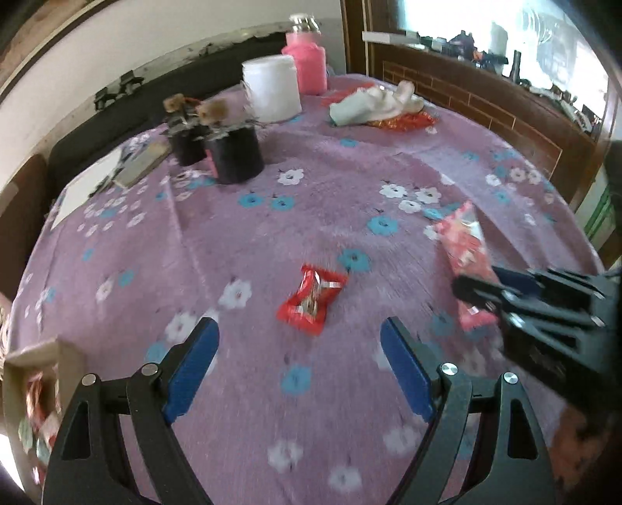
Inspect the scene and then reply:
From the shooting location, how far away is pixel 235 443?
106 millimetres

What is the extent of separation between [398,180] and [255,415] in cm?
23.8

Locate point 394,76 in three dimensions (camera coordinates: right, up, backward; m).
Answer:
(0.477, 0.897, -0.888)

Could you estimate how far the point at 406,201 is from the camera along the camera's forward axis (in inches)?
8.02

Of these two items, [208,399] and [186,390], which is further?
[208,399]

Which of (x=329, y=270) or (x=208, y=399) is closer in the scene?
(x=208, y=399)

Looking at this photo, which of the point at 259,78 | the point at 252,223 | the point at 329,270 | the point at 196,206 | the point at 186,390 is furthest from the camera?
the point at 259,78

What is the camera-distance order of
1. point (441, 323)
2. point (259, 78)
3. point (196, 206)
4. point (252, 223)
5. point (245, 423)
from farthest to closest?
point (259, 78)
point (196, 206)
point (252, 223)
point (441, 323)
point (245, 423)

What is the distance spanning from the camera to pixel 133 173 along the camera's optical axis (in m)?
0.31

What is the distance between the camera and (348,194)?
0.22m

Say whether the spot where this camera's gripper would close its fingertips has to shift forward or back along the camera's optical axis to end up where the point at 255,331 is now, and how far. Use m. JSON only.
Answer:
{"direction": "forward", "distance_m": 0.020}

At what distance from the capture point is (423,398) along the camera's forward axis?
62 mm

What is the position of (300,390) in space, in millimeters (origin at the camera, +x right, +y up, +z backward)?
(0, -80, -125)

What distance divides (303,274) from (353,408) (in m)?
0.09

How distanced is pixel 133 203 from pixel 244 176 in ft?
0.56

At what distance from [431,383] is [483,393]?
0.02m

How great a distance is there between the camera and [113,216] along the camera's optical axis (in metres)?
0.26

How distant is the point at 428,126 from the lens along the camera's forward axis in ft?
0.92

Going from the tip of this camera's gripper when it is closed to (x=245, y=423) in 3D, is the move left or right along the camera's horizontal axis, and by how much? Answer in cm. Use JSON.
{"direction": "left", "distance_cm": 3.2}

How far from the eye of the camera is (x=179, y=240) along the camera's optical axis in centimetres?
20.5

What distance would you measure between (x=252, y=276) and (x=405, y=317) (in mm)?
113

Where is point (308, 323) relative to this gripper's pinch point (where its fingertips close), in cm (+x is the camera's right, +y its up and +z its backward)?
(0.6, -0.7, -1.2)

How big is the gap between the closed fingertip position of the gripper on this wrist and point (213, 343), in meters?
0.05

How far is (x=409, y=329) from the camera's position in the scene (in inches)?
5.41

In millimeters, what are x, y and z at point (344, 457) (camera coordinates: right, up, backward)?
(25, -113, -97)

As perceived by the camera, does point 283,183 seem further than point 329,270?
Yes

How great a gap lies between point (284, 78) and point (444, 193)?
273mm
